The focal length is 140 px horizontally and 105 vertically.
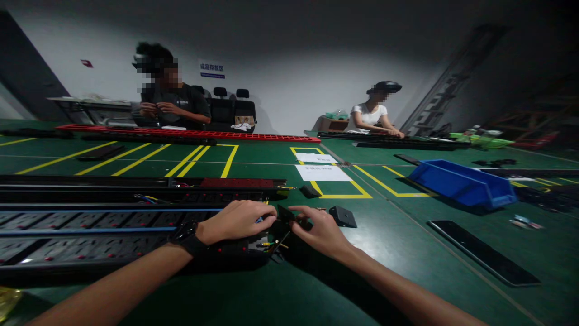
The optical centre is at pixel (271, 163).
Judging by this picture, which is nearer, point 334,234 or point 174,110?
point 334,234

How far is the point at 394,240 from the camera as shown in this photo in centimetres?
34.3

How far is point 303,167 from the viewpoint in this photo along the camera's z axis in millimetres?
657

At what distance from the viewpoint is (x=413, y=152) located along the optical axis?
103.9 cm

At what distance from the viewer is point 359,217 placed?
402 millimetres

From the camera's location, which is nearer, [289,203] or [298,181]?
[289,203]

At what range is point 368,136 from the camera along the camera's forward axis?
3.806 ft

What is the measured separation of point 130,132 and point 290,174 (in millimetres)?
1007

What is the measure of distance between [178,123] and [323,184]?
1296 millimetres

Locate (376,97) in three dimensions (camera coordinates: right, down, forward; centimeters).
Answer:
(97.3, -80.9, 130.6)

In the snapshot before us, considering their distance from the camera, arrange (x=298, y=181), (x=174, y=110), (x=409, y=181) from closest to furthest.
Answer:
(x=298, y=181)
(x=409, y=181)
(x=174, y=110)

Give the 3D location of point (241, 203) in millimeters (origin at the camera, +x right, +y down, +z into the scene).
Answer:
(-64, 111, 293)

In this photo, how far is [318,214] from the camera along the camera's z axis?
0.29m

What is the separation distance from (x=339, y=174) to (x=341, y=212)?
28.0 cm

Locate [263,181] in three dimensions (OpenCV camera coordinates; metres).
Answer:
(-0.025, 0.077, 0.442)

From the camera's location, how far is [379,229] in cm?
37.0

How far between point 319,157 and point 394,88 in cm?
124.8

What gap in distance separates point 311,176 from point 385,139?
3.223 feet

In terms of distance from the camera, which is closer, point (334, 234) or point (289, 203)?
point (334, 234)

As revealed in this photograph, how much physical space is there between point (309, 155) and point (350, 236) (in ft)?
1.74

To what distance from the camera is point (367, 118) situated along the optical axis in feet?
4.95

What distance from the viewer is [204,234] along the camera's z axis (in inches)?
9.34

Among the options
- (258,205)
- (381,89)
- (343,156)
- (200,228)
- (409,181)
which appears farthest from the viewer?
(381,89)
